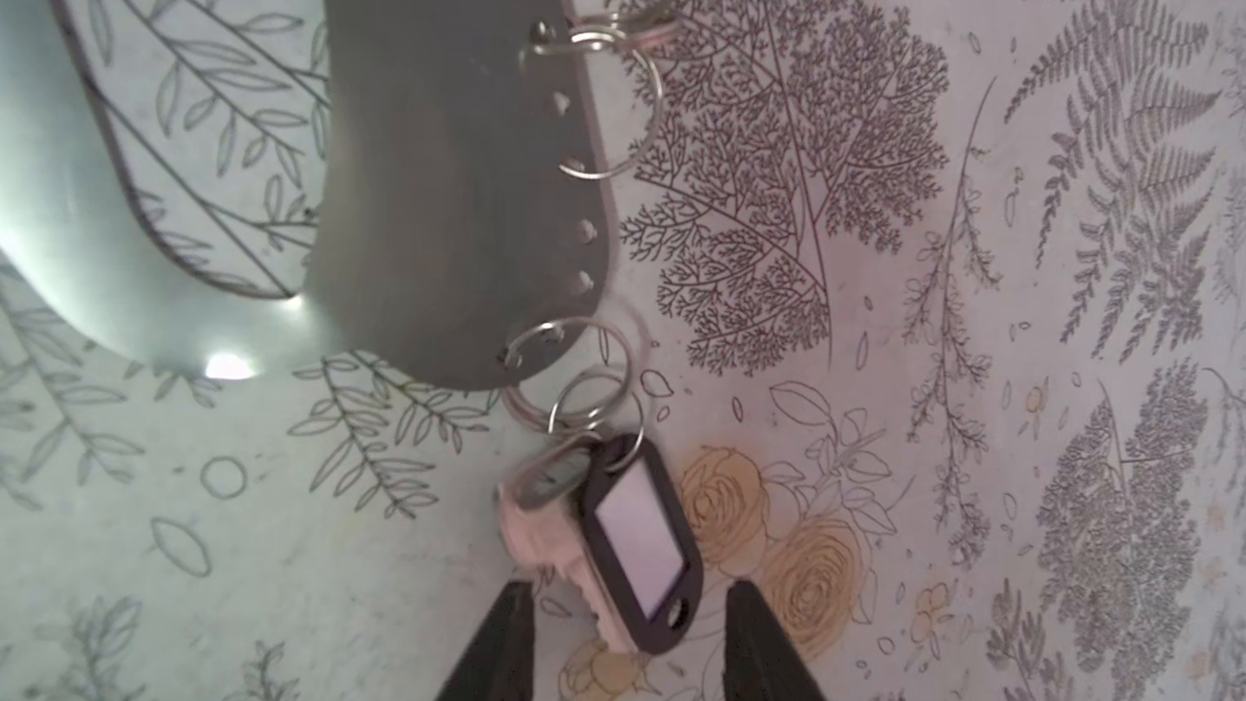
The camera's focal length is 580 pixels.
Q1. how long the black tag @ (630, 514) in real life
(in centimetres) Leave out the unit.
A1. 4.5

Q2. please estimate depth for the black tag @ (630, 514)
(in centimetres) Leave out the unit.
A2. 11.5

